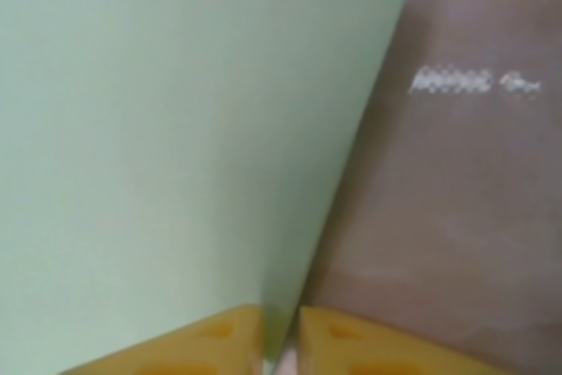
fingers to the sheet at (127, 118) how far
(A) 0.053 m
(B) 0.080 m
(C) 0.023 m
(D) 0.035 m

(A)

